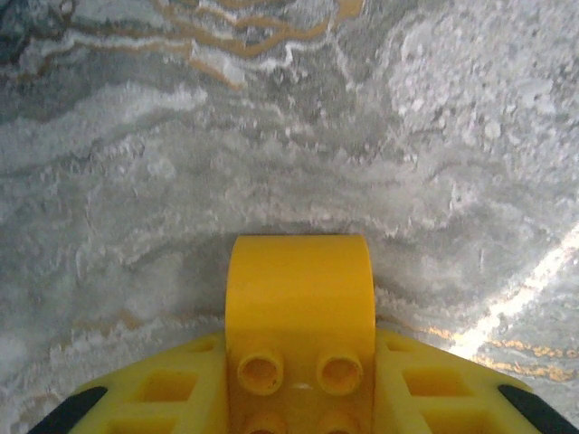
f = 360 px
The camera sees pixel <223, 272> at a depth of 9.4 centimeters.
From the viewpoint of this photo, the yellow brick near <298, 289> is 7.5 centimeters away.
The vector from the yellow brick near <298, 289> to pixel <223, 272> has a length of 2.7 centimeters.
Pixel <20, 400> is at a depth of 10.3 centimeters.
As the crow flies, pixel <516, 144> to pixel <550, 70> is 1.8 centimeters.
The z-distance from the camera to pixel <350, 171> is 8.8 centimeters.
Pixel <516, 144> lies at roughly 8.5 centimeters from the camera.
